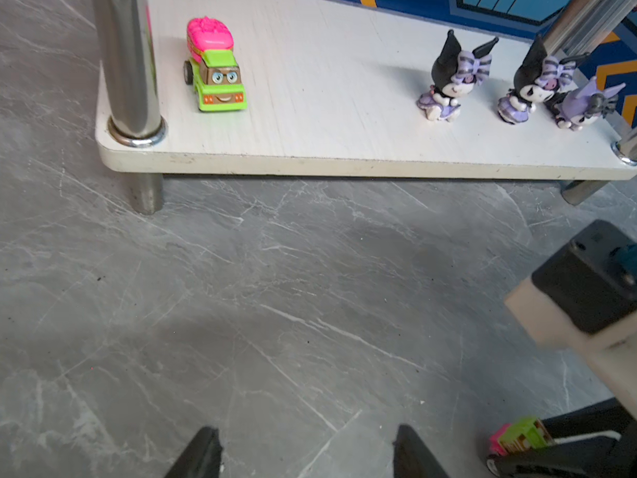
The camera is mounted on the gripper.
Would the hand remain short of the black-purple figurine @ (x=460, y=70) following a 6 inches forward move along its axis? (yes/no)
yes

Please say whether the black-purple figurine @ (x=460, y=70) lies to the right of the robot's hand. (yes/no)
yes

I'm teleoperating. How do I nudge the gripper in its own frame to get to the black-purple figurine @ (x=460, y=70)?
right 4.4 inches, up 3.1 inches and forward 8.6 inches

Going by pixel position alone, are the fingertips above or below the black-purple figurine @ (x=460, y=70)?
below

